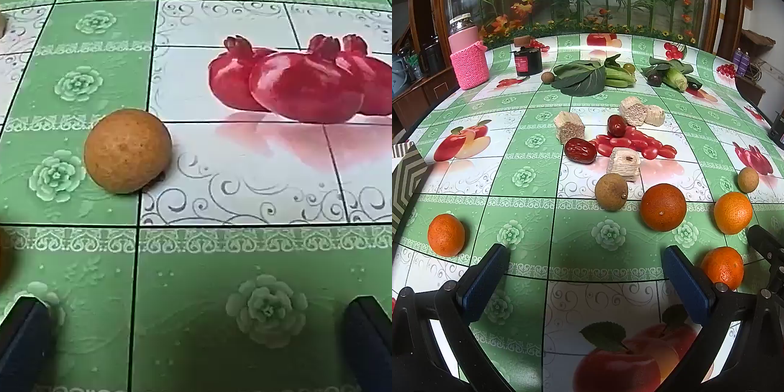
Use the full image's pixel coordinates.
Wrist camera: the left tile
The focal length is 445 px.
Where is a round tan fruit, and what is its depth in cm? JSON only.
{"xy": [128, 151], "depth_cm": 13.0}
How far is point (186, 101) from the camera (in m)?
0.173
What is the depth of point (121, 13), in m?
0.215
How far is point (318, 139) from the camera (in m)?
0.160
